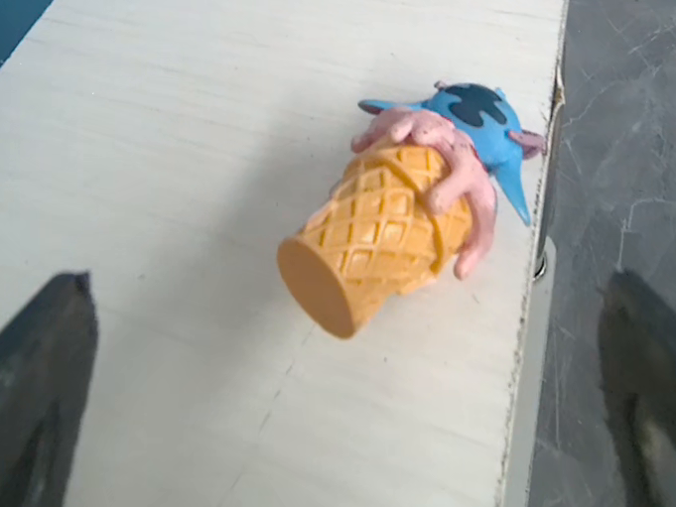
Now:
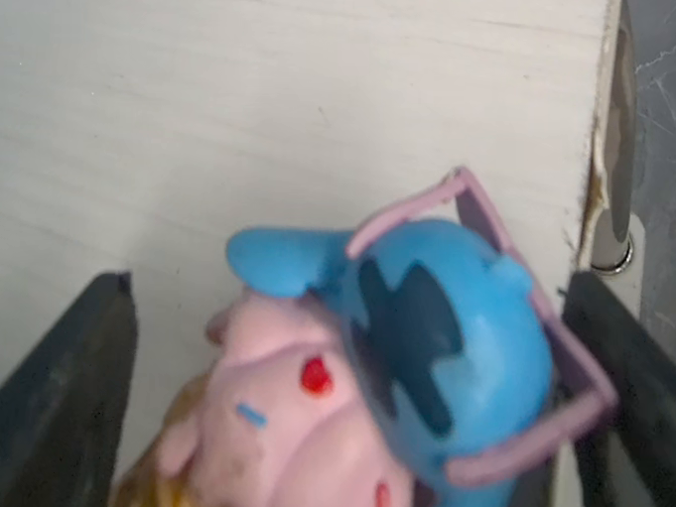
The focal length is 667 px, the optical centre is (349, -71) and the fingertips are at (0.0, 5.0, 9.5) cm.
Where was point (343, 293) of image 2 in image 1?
[439, 99]
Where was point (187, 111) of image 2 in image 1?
[299, 54]
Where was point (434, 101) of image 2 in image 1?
[465, 51]
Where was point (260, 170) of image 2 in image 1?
[357, 86]
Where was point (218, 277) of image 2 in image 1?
[336, 140]
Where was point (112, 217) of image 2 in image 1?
[253, 112]
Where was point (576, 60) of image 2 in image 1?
[546, 31]
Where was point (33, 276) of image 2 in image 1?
[201, 145]
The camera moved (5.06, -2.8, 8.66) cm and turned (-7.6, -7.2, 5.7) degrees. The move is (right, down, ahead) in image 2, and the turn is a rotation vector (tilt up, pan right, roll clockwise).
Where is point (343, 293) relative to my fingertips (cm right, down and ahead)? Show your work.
Same point in image 1: (439, 99)
Lens distortion: small
With the camera's turn undone = (439, 99) rotated by (7.6, 7.2, -5.7) degrees = (535, -3)
Shift in y = -3 - 293 = -296 px
Pixels from centre = -3 - (-71) = 68 px
Depth = (focal length × move down - pixels from centre × move ahead) / shift = (667 × (-2.8) - 68 × 8.66) / (-296) = (-1867.6 - 588.88) / (-296) = -2456.48 / (-296) = 8.3 cm
Right of the camera ≈ -0.1 cm
Down from the camera ≈ 4.3 cm
Offset = (right, down, depth) - fingertips = (-0.1, 4.3, 8.3) - (0.0, 5.0, 9.5) = (-0.1, -0.7, -1.2) cm
Would closing now pinch that exact spot? maybe
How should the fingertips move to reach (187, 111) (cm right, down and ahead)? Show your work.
Same point in image 1: (299, 54)
Lens distortion: small
With the camera's turn undone = (299, 54) rotated by (7.6, 7.2, -5.7) degrees = (391, -36)
Shift in x = 391 - 187 = 204 px
Pixels from centre = 391 - 349 = 42 px
Depth = (focal length × move right - pixels from centre × move ahead) / shift = (667 × 5.06 - 42 × 8.66) / 204 = (3375.02 - 363.72) / 204 = 3011.3 / 204 = 14.8 cm
Right of the camera ≈ -3.6 cm
Down from the camera ≈ 3.8 cm
Offset = (right, down, depth) - fingertips = (-3.6, 3.8, 14.8) - (0.0, 5.0, 9.5) = (-3.6, -1.2, 5.3) cm
Would closing now pinch that exact spot? no
